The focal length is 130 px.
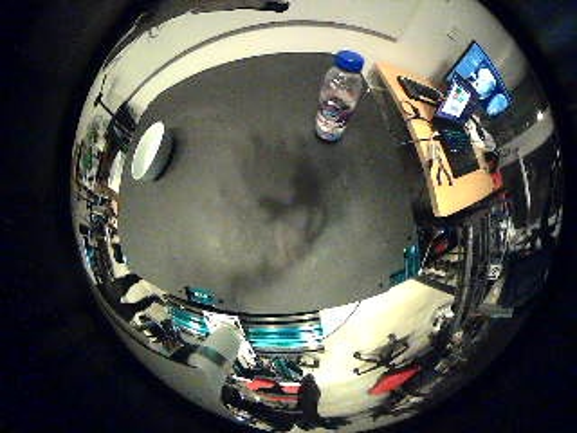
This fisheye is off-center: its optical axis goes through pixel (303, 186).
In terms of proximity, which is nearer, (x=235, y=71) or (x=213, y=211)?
(x=213, y=211)

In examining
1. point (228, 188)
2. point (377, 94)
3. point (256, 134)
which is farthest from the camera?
point (377, 94)

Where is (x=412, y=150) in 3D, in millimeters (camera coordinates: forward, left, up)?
(1124, -961, 345)

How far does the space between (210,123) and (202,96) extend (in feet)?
0.580

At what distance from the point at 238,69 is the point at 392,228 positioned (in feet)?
2.436

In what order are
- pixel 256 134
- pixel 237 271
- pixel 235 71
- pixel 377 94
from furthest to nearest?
pixel 377 94 → pixel 235 71 → pixel 256 134 → pixel 237 271

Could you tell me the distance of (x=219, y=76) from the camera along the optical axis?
14.97 inches

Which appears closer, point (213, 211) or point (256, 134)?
point (213, 211)

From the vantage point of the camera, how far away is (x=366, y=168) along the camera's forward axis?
30.7cm

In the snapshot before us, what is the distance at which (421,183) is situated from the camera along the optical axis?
3.417 ft

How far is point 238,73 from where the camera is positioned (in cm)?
38.4

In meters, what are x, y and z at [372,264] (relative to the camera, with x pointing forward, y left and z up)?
(0.252, -0.126, -0.165)

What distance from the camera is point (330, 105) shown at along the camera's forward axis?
0.662ft

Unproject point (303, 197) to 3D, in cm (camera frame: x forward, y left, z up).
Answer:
(27.9, 1.8, -2.3)

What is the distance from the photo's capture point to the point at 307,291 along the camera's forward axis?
230 mm

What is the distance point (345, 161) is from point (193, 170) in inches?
14.96

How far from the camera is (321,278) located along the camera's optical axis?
239 mm

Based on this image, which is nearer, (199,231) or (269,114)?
(199,231)

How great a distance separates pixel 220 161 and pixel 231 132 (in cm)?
8.3

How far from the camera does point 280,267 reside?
239mm

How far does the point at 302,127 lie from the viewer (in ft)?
1.065

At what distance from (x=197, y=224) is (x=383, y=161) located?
1.534 feet

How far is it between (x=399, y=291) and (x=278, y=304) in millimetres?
1316
